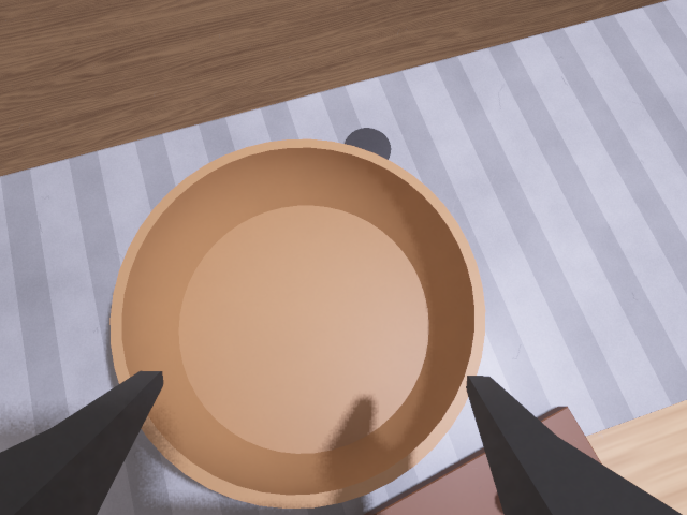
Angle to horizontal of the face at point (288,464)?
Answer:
Approximately 67 deg.
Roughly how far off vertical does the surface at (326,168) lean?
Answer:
Approximately 12 deg.
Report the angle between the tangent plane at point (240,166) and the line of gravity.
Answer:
Approximately 5 deg.
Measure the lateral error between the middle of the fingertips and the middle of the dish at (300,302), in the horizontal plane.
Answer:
Approximately 32 mm.
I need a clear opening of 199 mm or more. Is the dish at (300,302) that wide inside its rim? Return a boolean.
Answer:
False
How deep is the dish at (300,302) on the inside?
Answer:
Approximately 37 mm.
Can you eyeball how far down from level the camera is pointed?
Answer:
Approximately 72 deg.
